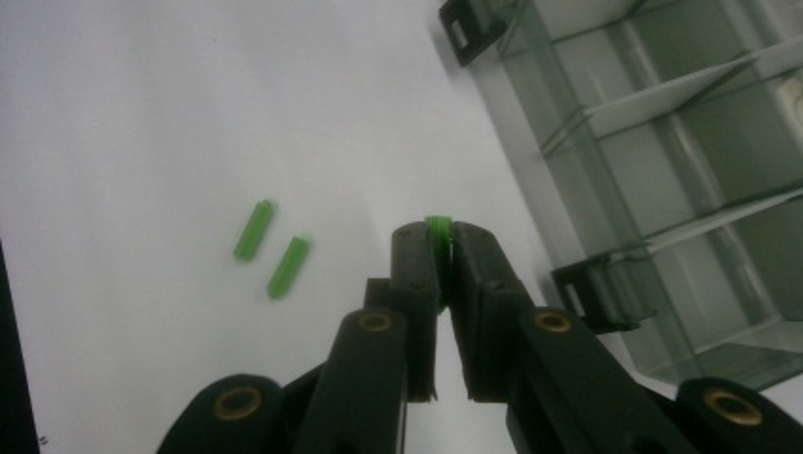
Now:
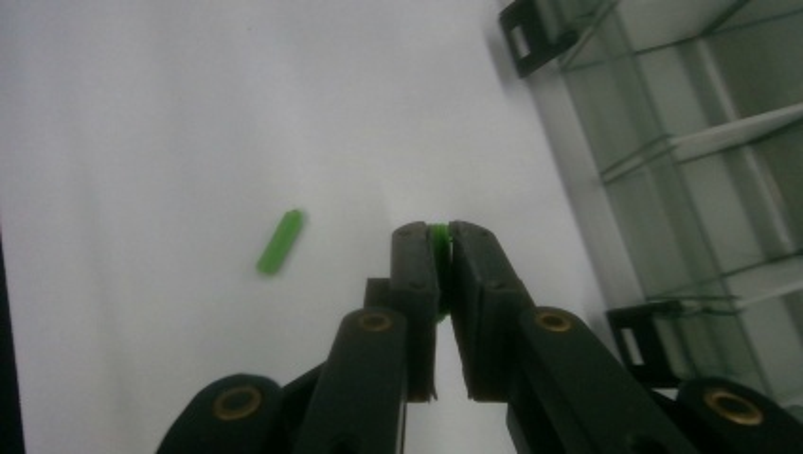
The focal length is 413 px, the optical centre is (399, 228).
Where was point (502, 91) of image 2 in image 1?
[448, 80]
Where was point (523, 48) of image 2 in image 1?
[462, 39]
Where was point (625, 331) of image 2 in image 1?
[569, 288]
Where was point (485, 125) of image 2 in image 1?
[435, 112]
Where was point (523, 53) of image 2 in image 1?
[463, 44]
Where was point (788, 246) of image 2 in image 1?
[715, 202]
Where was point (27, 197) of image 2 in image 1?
[23, 206]
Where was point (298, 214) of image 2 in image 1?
[269, 204]
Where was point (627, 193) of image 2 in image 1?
[562, 163]
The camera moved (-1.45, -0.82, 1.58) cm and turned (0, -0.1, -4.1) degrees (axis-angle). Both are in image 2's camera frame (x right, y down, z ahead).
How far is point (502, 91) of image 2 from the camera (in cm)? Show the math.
In image 1: (448, 80)
Lens distortion: small
With the camera's turn undone = (448, 80) rotated by (0, 0.1, 4.1) degrees = (459, 84)
Shift in x = 459 - 502 = -43 px
Pixels from centre = 459 - 399 = 60 px
Depth = (focal length × move right - pixels from centre × move ahead) / shift = (413 × (-1.45) - 60 × 1.58) / (-43) = (-598.85 - 94.8) / (-43) = -693.65 / (-43) = 16.1 cm
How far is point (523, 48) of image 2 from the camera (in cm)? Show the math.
In image 1: (462, 39)
Lens distortion: small
With the camera's turn undone = (462, 39) rotated by (0, 0.1, 4.1) degrees = (476, 44)
Shift in x = 476 - 523 = -47 px
Pixels from centre = 476 - 399 = 77 px
Depth = (focal length × move right - pixels from centre × move ahead) / shift = (413 × (-1.45) - 77 × 1.58) / (-47) = (-598.85 - 121.66) / (-47) = -720.51 / (-47) = 15.3 cm
